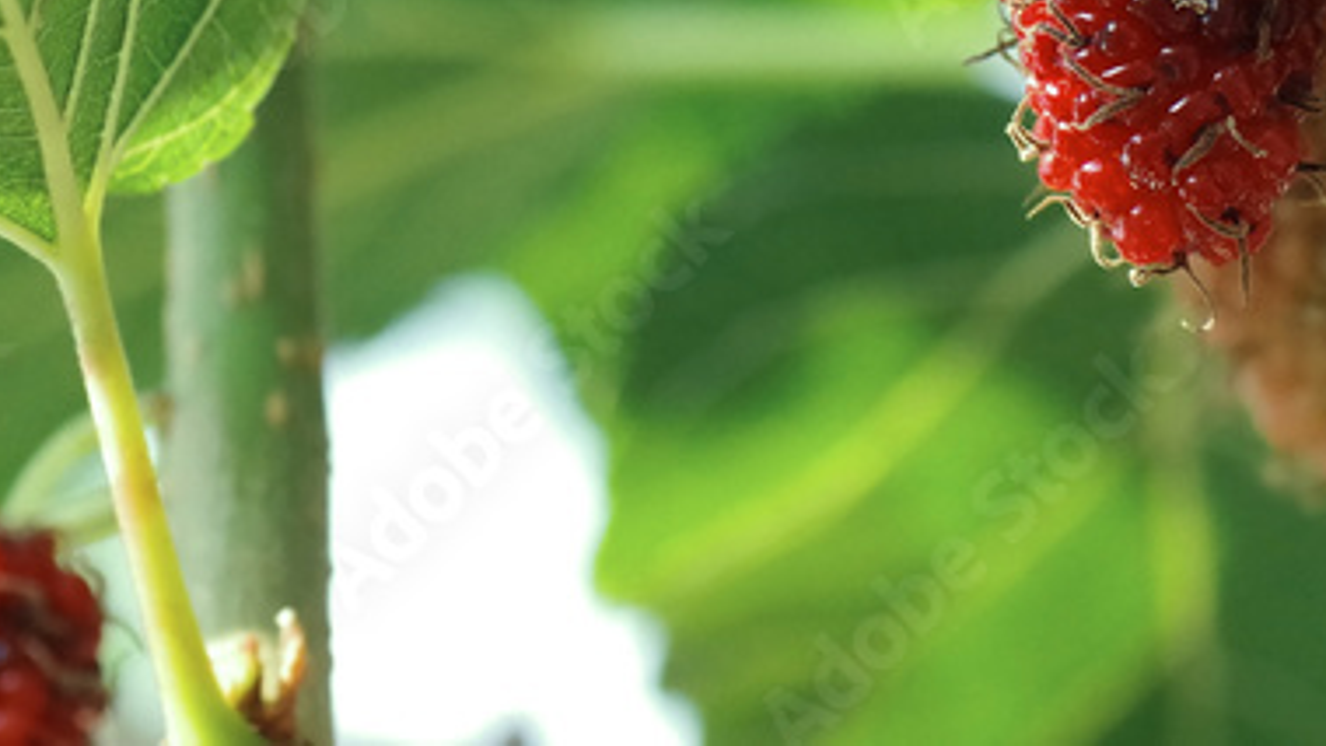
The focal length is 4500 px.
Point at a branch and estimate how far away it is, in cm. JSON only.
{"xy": [257, 401], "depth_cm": 18.4}
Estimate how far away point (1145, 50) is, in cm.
14.9
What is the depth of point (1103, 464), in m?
0.242
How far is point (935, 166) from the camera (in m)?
0.242
